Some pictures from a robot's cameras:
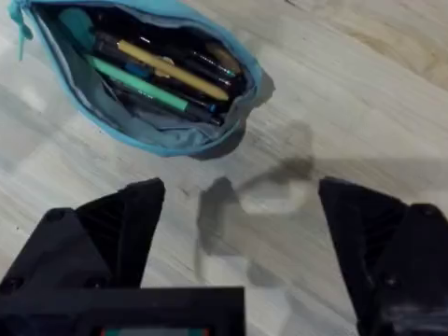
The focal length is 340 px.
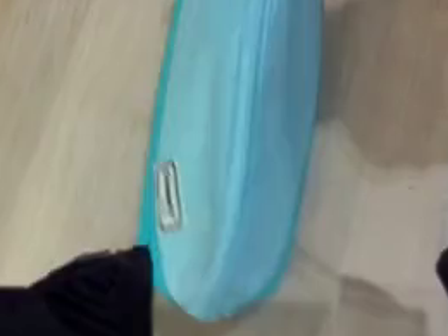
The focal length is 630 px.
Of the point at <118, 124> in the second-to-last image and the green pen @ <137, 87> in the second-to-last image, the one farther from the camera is the green pen @ <137, 87> in the second-to-last image.
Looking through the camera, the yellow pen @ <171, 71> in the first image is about 311 millimeters away.
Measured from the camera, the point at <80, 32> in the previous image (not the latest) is 324 millimeters away.
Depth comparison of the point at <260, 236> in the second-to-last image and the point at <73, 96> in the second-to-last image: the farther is the point at <260, 236> in the second-to-last image.
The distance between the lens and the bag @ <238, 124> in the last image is 268 millimeters.
